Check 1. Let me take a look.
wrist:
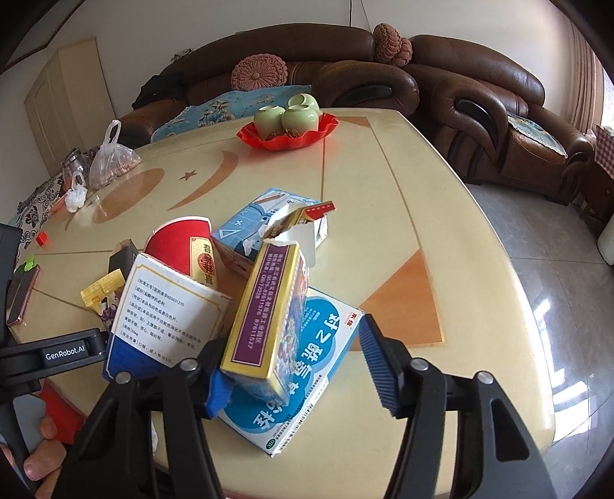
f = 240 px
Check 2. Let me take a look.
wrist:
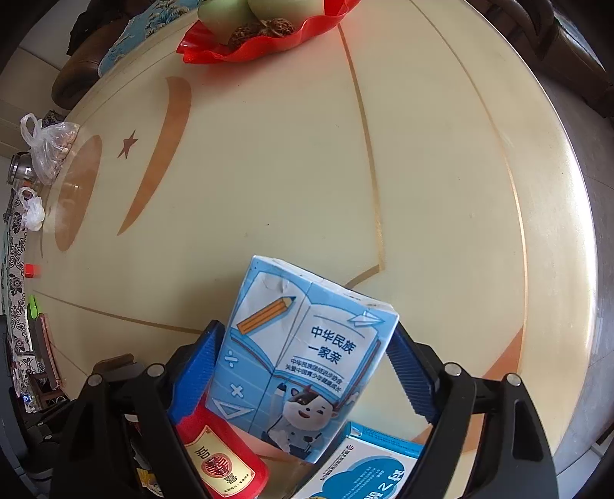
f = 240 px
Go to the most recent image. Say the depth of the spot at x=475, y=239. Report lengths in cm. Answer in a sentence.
From the lens, the spot at x=475, y=239 is about 11.2 cm away.

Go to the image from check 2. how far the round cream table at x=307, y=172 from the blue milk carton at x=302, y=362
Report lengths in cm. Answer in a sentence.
Measured in 3D, the distance from the round cream table at x=307, y=172 to the blue milk carton at x=302, y=362 is 10.5 cm.

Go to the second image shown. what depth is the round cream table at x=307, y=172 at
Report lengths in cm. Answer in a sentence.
Looking through the camera, the round cream table at x=307, y=172 is about 13.9 cm away.

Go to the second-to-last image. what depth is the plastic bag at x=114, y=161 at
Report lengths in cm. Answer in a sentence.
From the lens, the plastic bag at x=114, y=161 is about 46.8 cm away.

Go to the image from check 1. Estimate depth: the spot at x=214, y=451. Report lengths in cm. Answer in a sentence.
The distance between the camera and the spot at x=214, y=451 comes out to 10.5 cm.

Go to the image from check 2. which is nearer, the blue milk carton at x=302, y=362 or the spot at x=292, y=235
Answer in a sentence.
For the blue milk carton at x=302, y=362 versus the spot at x=292, y=235, closer to the camera is the blue milk carton at x=302, y=362.

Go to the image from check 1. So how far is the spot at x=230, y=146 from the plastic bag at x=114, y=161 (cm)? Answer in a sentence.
The direct distance between the spot at x=230, y=146 and the plastic bag at x=114, y=161 works out to 37.6 cm.

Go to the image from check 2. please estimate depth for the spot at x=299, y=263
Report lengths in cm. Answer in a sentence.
The distance between the lens and the spot at x=299, y=263 is 13.3 cm.

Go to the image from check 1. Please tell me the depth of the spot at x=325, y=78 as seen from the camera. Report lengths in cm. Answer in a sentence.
Looking through the camera, the spot at x=325, y=78 is about 84.3 cm away.

